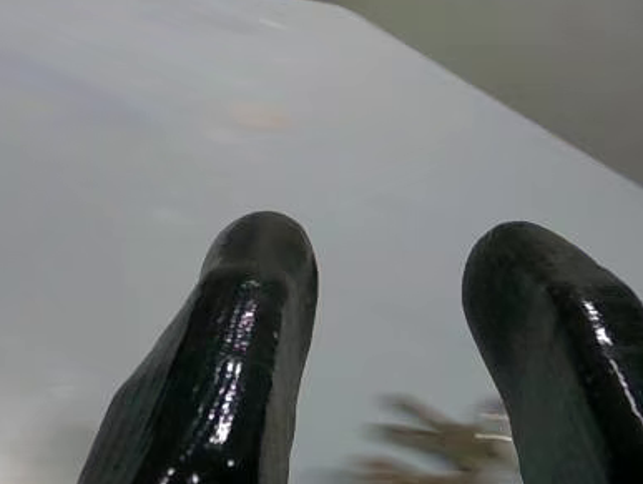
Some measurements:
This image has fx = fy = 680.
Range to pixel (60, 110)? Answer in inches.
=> 14.7 in
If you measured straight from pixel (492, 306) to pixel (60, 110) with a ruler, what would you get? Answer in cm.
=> 33.7 cm
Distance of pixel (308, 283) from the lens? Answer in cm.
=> 8.8 cm
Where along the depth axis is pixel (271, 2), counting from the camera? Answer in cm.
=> 79.1 cm
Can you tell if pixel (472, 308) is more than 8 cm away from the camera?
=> yes
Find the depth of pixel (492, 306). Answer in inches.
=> 3.7 in
